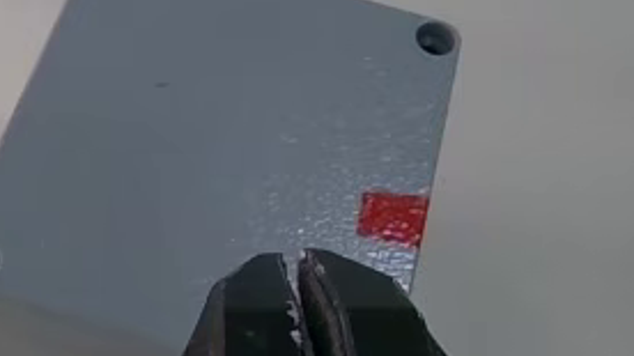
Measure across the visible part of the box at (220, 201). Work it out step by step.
True span ≈ 6.9 cm
Edge pixels: (1, 141), (417, 256)
Apparent span = √((417 − 1)² + (256 − 141)²) = 432 px
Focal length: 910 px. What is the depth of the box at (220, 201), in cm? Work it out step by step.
Depth = focal length × true span ÷ apparent span = 910 × 6.9 ÷ 432 = 14.5 cm
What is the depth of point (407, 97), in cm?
15.8
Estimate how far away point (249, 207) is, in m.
0.147
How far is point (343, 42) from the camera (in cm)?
16.2
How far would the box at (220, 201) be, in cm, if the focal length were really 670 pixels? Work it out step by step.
Depth = focal length × true span ÷ apparent span = 670 × 6.9 ÷ 432 = 10.7 cm
